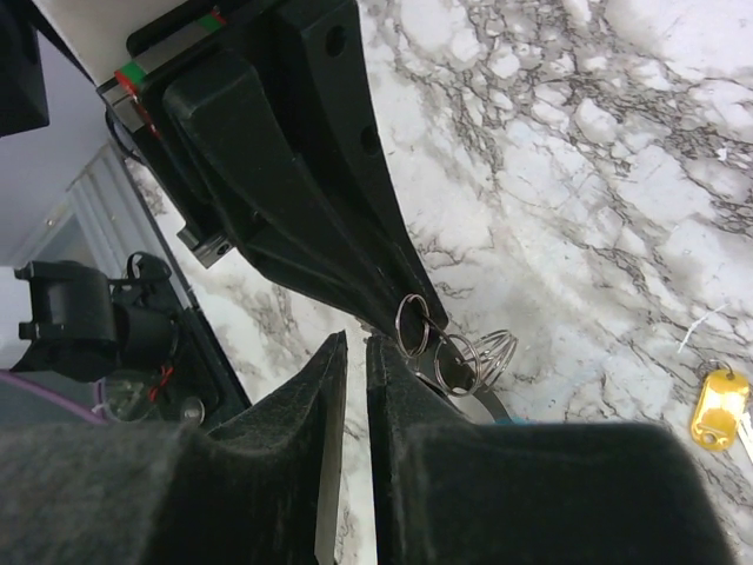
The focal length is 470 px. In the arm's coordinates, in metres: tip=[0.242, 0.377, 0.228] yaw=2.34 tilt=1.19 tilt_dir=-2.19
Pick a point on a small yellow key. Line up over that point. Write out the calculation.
Small yellow key: pixel (720, 409)
Where the gripper would land: (489, 379)
Gap right in the image: about 0.136 m
Gap up in the image: about -0.023 m
Image right, in the arm's axes = (cos(yaw), sin(yaw)) = (cos(2.34), sin(2.34)) = (-0.696, 0.718)
Image up, in the arm's axes = (-sin(yaw), cos(yaw)) = (-0.718, -0.696)
Move = gap right * image right + gap up * image up = 0.136 * (-0.696, 0.718) + (-0.023) * (-0.718, -0.696) = (-0.078, 0.114) m
New position = tip + move = (0.242, 0.377) + (-0.078, 0.114) = (0.164, 0.491) m
Length of the move = sqrt((-0.078)^2 + 0.114^2) = 0.138 m
Lined up already (within 0.02 m)? 0.138 >= 0.02, so no
